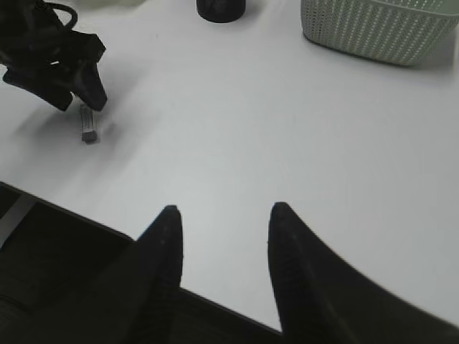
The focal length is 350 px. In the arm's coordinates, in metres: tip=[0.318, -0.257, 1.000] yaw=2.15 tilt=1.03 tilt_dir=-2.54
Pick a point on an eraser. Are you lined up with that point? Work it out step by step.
Eraser: at (88, 123)
Going straight down, the gripper lands at: (235, 331)
Offset right in the image ≈ -0.155 m
Offset up in the image ≈ 0.210 m
Image right, in the arm's axes = (cos(yaw), sin(yaw)) = (cos(2.15), sin(2.15)) = (-0.547, 0.837)
Image up, in the arm's axes = (-sin(yaw), cos(yaw)) = (-0.837, -0.547)
Move = offset right × image right + offset up × image up = -0.155 × (-0.547, 0.837) + 0.210 × (-0.837, -0.547) = (-0.091, -0.245) m
Target = tip + move = (0.318, -0.257) + (-0.091, -0.245) = (0.227, -0.502) m
Distance to move = √((-0.091)² + (-0.245)²) = 0.261 m
Lined up (within 0.02 m)? 0.261 ≥ 0.02, so no
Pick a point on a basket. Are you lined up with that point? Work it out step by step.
Basket: at (373, 25)
Going straight down, the gripper lands at: (235, 331)
Offset right in the image ≈ 0.175 m
Offset up in the image ≈ 0.318 m
Image right, in the arm's axes = (cos(yaw), sin(yaw)) = (cos(2.15), sin(2.15)) = (-0.547, 0.837)
Image up, in the arm's axes = (-sin(yaw), cos(yaw)) = (-0.837, -0.547)
Move = offset right × image right + offset up × image up = 0.175 × (-0.547, 0.837) + 0.318 × (-0.837, -0.547) = (-0.362, -0.027) m
Target = tip + move = (0.318, -0.257) + (-0.362, -0.027) = (-0.044, -0.284) m
Distance to move = √((-0.362)² + (-0.027)²) = 0.363 m
Lined up (within 0.02 m)? 0.363 ≥ 0.02, so no
